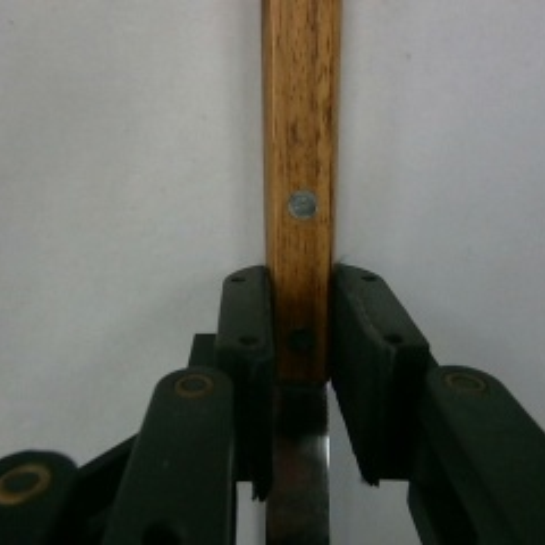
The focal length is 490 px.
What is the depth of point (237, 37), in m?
0.108
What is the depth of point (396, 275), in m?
0.112
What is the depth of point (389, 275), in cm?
11.2
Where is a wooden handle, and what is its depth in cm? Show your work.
Pixel: (287, 48)
Edges: (266, 191), (332, 191)
Size in the image = 332 - 266 = 66 px
Actual size ≈ 1.1 cm
Distance = focal length * actual size / size in the image = 490 * 1.1 / 66 = 8.2 cm
